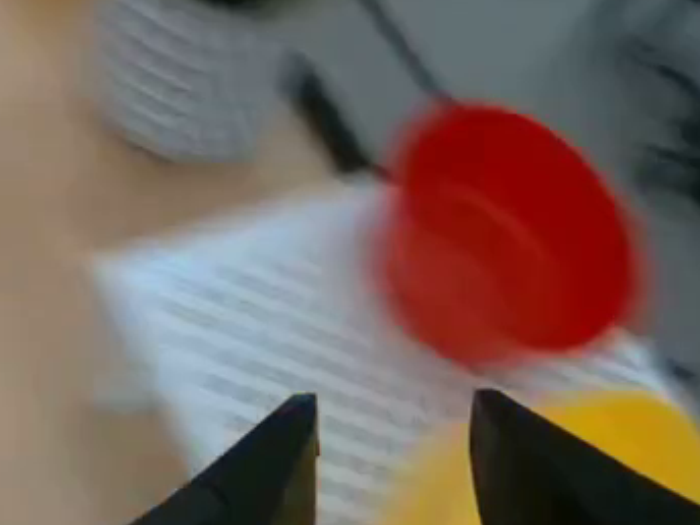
Input: From the camera's point of view, which is nearer: the spot at pixel (497,184) or the spot at pixel (259,385)?
Output: The spot at pixel (259,385).
Input: Compute the depth of the spot at pixel (395,31) in camera coordinates.
Output: 204.6 cm.
Input: If I'm looking through this camera, how far away is the spot at pixel (37,397)?
Output: 32.9 cm.
